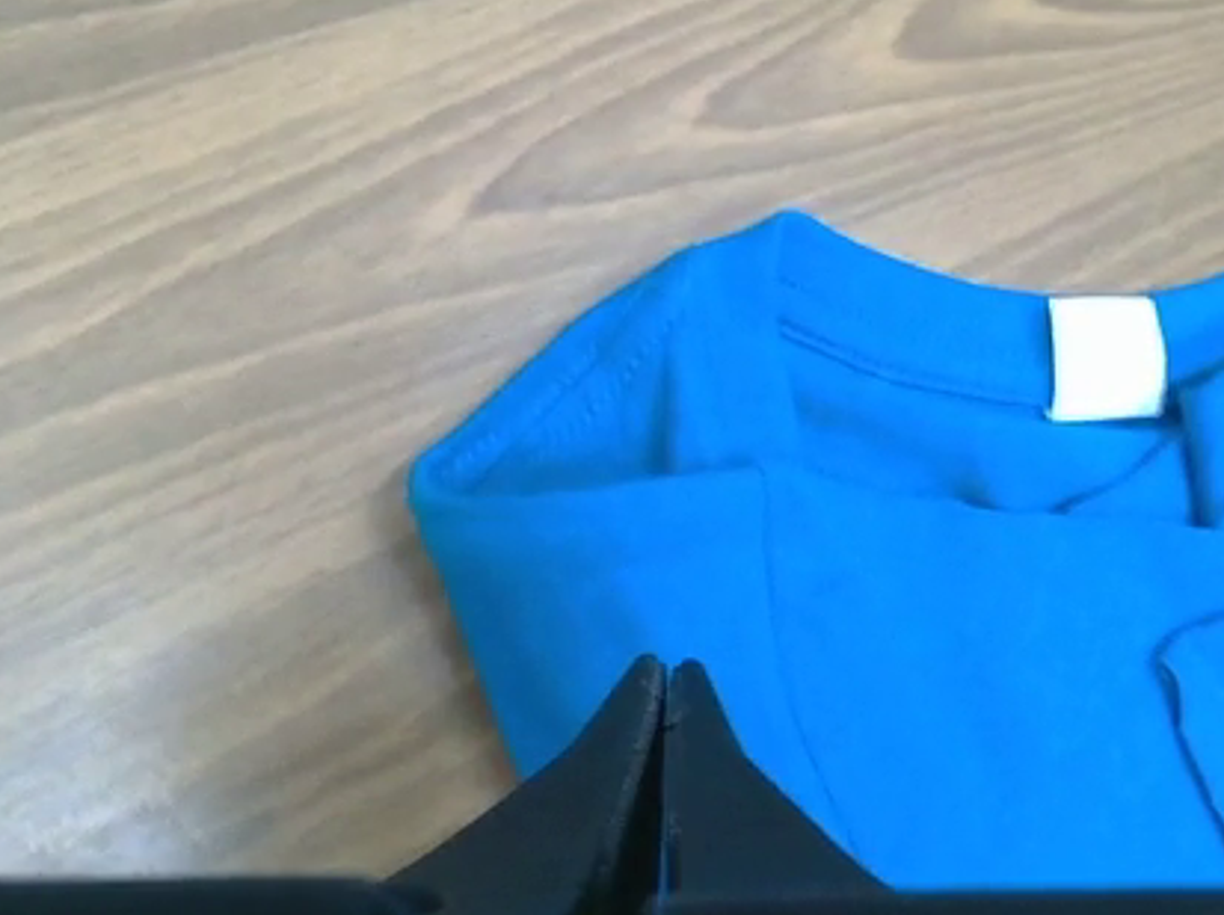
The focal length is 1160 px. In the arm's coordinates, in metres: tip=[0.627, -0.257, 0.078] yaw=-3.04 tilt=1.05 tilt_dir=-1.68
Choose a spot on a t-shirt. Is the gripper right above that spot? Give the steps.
T-shirt: pixel (1216, 632)
Going straight down, the gripper lands at: (584, 684)
Offset right in the picture ≈ 0.128 m
Offset up in the picture ≈ 0.009 m
Picture right, in the arm's axes = (cos(yaw), sin(yaw)) = (cos(-3.04), sin(-3.04)) = (-0.995, -0.101)
Picture up, in the arm's axes = (-sin(yaw), cos(yaw)) = (0.101, -0.995)
Move = offset right · picture right + offset up · picture up = 0.128 · (-0.995, -0.101) + 0.009 · (0.101, -0.995) = (-0.126, -0.022) m
Target = tip + move = (0.627, -0.257) + (-0.126, -0.022) = (0.501, -0.279) m
Length of the move = √((-0.126)² + (-0.022)²) = 0.128 m
Lined up (within 0.02 m)? 0.128 ≥ 0.02, so no
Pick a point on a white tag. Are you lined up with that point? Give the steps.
White tag: pixel (1109, 344)
Going straight down, the gripper lands at: (584, 684)
Offset right in the picture ≈ 0.105 m
Offset up in the picture ≈ 0.066 m
Picture right, in the arm's axes = (cos(yaw), sin(yaw)) = (cos(-3.04), sin(-3.04)) = (-0.995, -0.101)
Picture up, in the arm's axes = (-sin(yaw), cos(yaw)) = (0.101, -0.995)
Move = offset right · picture right + offset up · picture up = 0.105 · (-0.995, -0.101) + 0.066 · (0.101, -0.995) = (-0.098, -0.076) m
Target = tip + move = (0.627, -0.257) + (-0.098, -0.076) = (0.529, -0.333) m
Length of the move = √((-0.098)² + (-0.076)²) = 0.124 m
Lined up (within 0.02 m)? 0.124 ≥ 0.02, so no
